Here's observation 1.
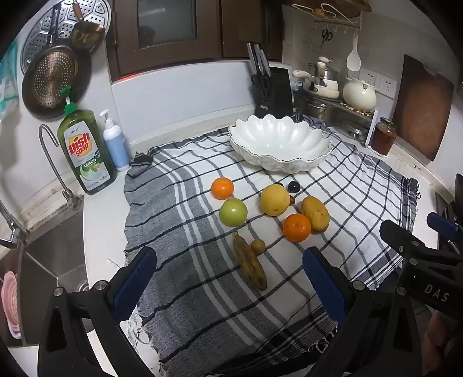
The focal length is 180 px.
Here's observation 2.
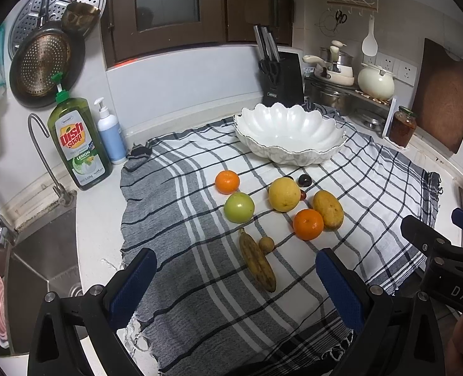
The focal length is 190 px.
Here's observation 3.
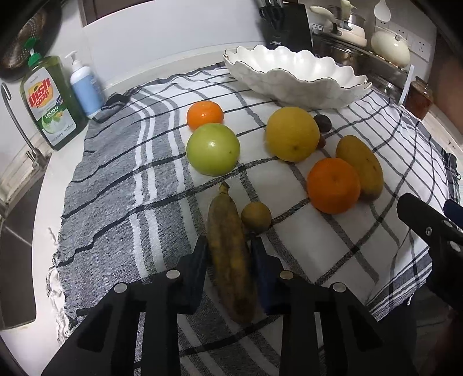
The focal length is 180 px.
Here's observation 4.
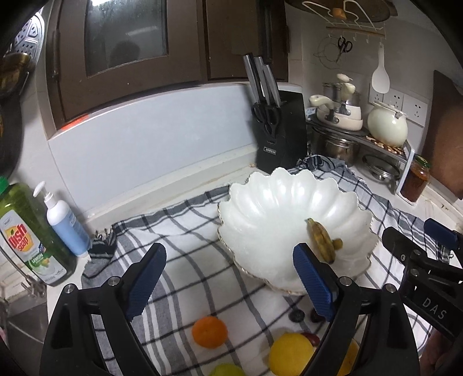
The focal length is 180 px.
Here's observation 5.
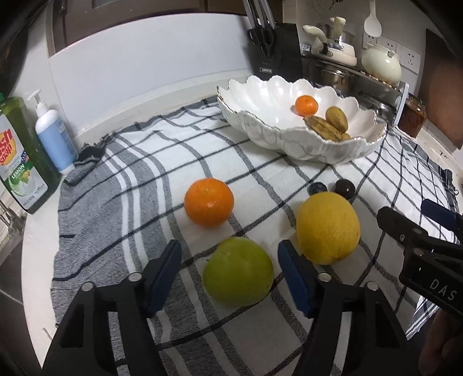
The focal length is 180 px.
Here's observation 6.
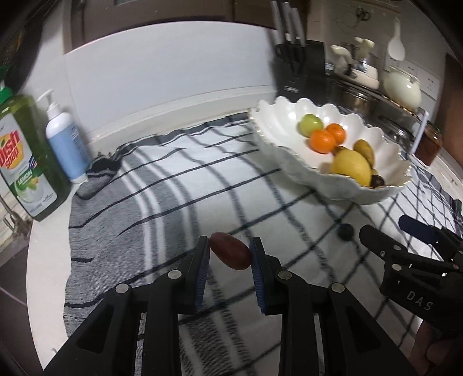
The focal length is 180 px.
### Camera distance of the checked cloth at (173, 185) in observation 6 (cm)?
23.7 centimetres

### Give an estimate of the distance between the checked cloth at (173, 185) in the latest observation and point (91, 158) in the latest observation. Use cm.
22.3 centimetres

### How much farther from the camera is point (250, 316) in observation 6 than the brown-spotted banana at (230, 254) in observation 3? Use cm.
2.3 centimetres

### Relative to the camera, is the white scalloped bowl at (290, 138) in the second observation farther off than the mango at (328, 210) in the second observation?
yep

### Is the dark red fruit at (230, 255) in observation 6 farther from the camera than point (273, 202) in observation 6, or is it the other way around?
point (273, 202) in observation 6

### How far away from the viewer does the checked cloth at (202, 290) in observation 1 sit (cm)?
23.1 centimetres

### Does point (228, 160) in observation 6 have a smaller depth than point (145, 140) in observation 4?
yep

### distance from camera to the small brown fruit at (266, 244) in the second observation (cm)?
26.4 centimetres

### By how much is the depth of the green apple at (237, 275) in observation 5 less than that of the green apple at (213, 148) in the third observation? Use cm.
4.5 centimetres

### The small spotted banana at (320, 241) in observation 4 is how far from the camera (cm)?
26.6 centimetres

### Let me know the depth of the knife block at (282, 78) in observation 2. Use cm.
55.8 centimetres

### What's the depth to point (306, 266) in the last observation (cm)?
15.4 centimetres

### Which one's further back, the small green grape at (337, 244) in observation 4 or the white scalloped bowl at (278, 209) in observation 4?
the white scalloped bowl

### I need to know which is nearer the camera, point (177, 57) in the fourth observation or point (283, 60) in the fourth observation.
point (177, 57) in the fourth observation

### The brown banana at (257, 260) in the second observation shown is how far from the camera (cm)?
23.4 centimetres

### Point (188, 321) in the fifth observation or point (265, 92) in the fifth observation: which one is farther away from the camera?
point (265, 92) in the fifth observation

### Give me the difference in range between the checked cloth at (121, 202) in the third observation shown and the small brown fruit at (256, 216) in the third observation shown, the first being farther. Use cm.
3.1 centimetres

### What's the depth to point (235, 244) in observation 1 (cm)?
26.2 centimetres

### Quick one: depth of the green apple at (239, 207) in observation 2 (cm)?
28.9 centimetres

